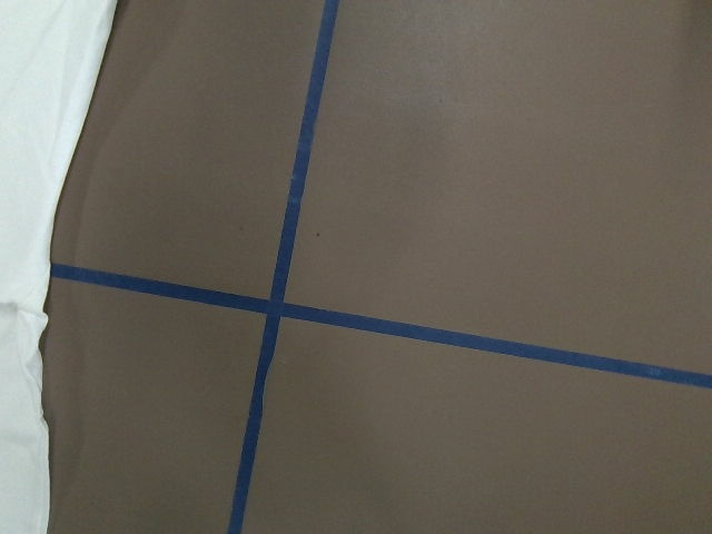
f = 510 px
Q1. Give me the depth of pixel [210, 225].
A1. roughly 0.365 m

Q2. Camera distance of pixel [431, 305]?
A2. roughly 0.371 m

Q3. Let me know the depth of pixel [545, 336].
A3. roughly 0.374 m

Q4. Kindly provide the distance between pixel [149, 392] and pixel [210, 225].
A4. roughly 0.126 m

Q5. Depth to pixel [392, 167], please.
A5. roughly 0.368 m

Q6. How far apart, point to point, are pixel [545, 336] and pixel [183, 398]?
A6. roughly 0.264 m

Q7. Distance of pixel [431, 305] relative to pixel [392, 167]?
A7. roughly 0.103 m

